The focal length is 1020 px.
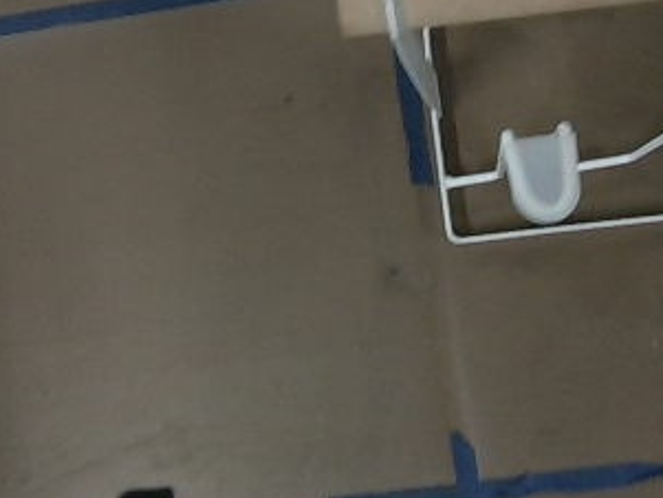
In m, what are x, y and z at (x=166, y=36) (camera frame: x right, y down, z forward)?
(-0.079, -0.102, 0.492)

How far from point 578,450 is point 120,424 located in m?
0.22

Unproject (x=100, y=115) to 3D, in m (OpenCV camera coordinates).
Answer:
(-0.112, -0.065, 0.502)

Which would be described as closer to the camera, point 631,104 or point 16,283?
point 631,104

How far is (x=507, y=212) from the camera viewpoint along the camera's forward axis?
1.547 ft

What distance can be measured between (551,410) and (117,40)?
270 millimetres

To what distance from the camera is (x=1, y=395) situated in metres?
0.53

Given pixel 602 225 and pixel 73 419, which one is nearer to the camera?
pixel 602 225

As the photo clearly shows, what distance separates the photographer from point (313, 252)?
19.28 inches

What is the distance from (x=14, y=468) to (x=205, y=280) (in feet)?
0.44

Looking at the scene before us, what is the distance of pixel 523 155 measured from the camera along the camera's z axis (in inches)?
15.69

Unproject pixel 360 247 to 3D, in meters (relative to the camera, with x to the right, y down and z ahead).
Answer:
(0.014, -0.001, 0.486)

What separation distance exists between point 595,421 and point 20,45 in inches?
12.92

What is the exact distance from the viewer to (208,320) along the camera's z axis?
503 millimetres

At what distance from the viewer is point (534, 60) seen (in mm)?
461

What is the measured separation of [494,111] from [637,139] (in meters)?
0.07

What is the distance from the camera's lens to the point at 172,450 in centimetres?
51.2

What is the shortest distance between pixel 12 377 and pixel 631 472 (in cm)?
29.9

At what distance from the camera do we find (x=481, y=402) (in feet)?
1.58

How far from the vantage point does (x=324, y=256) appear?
489mm
